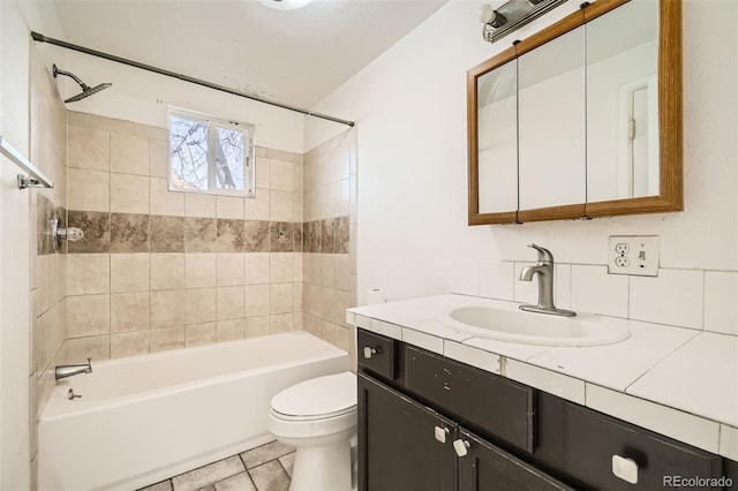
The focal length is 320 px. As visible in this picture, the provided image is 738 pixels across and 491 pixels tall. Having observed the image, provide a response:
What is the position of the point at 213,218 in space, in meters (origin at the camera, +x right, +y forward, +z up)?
(-1.19, 2.48, 0.21)

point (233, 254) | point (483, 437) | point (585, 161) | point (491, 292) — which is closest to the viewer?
point (483, 437)

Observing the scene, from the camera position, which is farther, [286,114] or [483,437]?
[286,114]

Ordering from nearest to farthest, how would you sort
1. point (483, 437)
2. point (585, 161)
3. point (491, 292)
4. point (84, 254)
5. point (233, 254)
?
1. point (483, 437)
2. point (585, 161)
3. point (491, 292)
4. point (84, 254)
5. point (233, 254)

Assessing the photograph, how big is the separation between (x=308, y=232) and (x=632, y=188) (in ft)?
7.45

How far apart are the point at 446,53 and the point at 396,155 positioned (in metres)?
0.55

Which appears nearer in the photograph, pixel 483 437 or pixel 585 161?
pixel 483 437

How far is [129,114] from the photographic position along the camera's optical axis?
7.12 feet

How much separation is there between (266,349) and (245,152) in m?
1.61

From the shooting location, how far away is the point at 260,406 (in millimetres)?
1918

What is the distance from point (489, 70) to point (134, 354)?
106 inches

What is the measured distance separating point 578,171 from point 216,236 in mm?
2341

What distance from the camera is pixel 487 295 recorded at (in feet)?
4.46

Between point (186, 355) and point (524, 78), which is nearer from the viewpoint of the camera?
point (524, 78)

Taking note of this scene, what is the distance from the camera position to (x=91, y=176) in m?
2.05

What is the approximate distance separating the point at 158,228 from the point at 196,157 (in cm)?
61

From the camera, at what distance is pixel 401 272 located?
1.82 metres

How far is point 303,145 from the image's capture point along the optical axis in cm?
290

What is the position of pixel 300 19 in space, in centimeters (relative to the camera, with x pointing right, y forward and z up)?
(-35, 166, 116)

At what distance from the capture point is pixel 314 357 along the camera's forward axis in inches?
85.7

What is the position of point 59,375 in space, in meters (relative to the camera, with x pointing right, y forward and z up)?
(-1.62, 1.70, -0.68)

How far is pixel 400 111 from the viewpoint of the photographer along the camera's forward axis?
6.02ft

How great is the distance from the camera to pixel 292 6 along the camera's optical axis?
152cm
